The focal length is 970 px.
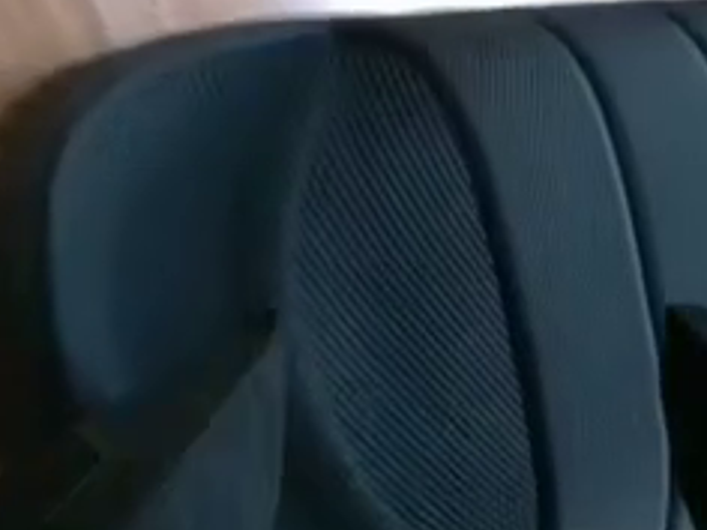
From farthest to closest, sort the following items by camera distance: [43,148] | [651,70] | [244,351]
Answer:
1. [651,70]
2. [43,148]
3. [244,351]

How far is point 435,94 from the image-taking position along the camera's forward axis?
12.1cm

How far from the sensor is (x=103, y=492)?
0.217ft

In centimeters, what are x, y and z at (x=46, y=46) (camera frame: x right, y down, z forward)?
(-4.1, -3.0, 13.1)

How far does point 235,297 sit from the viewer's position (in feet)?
0.407

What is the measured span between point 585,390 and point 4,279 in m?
0.074

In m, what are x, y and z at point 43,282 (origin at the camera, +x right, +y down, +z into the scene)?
(-0.035, 0.002, 0.112)

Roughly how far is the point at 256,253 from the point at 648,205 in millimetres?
55

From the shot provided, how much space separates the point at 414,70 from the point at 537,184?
0.022 meters

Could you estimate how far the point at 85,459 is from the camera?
7.1cm

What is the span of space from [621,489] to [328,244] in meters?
0.053

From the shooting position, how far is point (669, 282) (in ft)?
0.451

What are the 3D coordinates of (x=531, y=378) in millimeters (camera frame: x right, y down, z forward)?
(23, 14, 126)

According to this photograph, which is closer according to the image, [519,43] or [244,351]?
[244,351]

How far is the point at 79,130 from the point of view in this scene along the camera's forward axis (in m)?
0.114

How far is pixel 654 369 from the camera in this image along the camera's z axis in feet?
0.447

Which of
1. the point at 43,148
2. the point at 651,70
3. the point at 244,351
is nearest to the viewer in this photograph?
the point at 244,351

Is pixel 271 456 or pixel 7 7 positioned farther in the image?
pixel 7 7

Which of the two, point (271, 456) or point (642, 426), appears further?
point (642, 426)

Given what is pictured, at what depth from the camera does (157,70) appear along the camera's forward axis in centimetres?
12.1

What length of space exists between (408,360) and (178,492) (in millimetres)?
58

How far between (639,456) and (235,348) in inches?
2.67

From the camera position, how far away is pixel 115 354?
116mm
